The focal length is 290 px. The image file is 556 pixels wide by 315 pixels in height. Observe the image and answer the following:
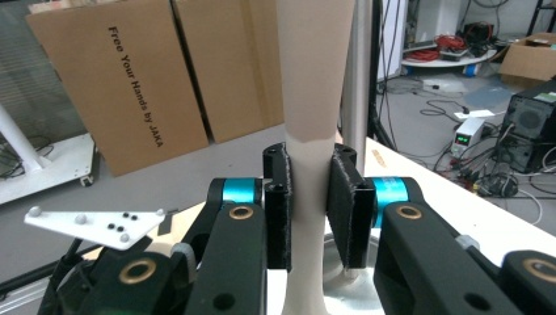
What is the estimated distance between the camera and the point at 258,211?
2.74 inches

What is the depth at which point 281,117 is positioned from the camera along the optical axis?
82.33 inches

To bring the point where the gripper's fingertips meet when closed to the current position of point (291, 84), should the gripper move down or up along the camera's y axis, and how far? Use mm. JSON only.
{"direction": "up", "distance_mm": 29}

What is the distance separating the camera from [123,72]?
1.532 m

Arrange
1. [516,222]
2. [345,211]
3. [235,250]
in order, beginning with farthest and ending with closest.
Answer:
[516,222] > [345,211] > [235,250]

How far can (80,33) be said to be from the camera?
1.376 metres

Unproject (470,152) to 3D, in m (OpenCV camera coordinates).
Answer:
(1.030, -0.023, 1.515)

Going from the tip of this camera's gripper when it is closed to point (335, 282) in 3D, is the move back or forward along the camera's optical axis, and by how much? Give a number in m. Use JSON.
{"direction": "forward", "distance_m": 0.214}

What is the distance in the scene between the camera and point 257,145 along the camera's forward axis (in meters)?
1.948

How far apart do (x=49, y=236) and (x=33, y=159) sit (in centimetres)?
61.1

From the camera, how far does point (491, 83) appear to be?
88.62 inches

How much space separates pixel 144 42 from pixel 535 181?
6.788 ft

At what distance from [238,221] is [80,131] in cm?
273.3

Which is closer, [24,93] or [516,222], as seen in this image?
[516,222]

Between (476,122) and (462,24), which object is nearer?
(476,122)

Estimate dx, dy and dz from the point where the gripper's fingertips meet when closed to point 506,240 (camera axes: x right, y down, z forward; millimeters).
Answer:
(282, 98, 247)

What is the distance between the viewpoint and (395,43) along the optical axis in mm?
2245

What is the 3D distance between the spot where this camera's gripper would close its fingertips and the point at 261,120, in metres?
1.945

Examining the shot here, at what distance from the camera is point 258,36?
1.742 m

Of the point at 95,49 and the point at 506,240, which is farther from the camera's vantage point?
the point at 95,49

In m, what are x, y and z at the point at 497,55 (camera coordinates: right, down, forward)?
(1.902, -0.878, 2.443)

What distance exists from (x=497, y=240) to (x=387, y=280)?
0.389m

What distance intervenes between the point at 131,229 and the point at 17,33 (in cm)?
244.8

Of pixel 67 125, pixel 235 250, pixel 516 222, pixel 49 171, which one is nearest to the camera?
pixel 235 250

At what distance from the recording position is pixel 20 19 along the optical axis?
72.40 inches

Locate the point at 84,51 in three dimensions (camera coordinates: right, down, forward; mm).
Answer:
(-968, -528, 1413)

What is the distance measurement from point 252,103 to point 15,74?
1650mm
